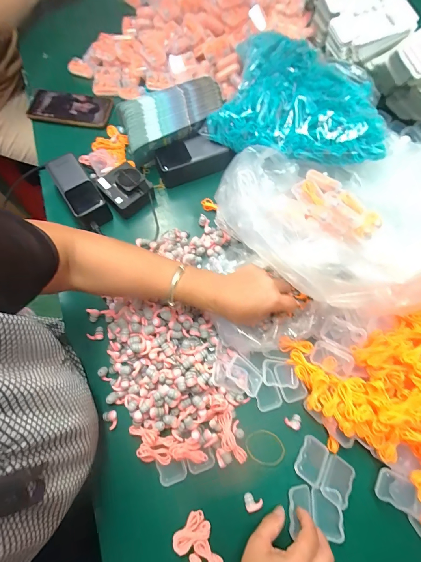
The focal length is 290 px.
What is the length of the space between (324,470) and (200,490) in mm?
188

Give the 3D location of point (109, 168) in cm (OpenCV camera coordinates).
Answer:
(-17.8, -19.9, 51.3)

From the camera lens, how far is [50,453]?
272 mm

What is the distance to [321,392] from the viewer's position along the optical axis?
39.8cm

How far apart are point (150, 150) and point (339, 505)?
0.59 m

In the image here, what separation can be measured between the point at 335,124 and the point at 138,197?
33.5cm

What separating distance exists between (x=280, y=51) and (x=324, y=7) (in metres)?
0.27

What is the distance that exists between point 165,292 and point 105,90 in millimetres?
484

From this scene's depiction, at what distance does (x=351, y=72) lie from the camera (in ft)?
1.71

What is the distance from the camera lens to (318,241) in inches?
14.51

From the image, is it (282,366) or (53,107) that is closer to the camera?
(282,366)

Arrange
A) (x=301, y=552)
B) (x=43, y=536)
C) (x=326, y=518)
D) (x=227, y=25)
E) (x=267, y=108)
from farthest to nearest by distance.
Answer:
(x=227, y=25), (x=267, y=108), (x=326, y=518), (x=301, y=552), (x=43, y=536)

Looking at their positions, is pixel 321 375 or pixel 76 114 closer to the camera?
pixel 321 375

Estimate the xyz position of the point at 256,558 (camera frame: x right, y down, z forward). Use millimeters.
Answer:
(50, 302, 316)

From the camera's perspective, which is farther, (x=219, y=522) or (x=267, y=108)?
(x=267, y=108)

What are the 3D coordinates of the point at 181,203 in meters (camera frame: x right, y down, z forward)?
(-0.053, -0.141, 0.532)

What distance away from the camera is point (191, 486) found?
447mm

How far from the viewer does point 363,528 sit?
1.260 feet

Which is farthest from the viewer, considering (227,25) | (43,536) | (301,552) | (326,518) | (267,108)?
(227,25)

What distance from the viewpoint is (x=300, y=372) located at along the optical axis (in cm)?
42.2

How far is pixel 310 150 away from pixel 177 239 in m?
0.26

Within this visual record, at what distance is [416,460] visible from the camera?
369 millimetres

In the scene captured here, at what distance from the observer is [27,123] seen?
0.79m
